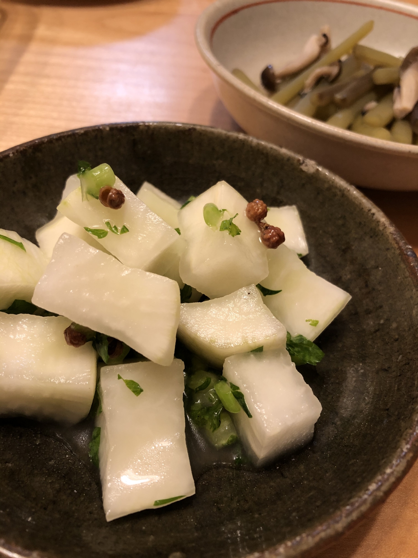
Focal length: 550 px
Guess how far the chopped green onion at [240, 399] is from the lens. Report lengths in centimeters. Format: JSON
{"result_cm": 10.9}

need distance the green herb leaf at [94, 446] to the peeled daikon cube at [142, 438]
Report lengths in centimeters. Format: JSON
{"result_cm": 1.2}

What's the peeled daikon cube at [142, 438]'s width? Report lengths in centimeters. Format: JSON
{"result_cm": 1.6}

The peeled daikon cube at [142, 438] — real length? Report lengths in centimeters. Format: JSON
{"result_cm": 2.8}

what is distance of the green herb leaf at [94, 446] to the camera
Report lengths in centimeters. Format: JSON
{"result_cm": 11.1}

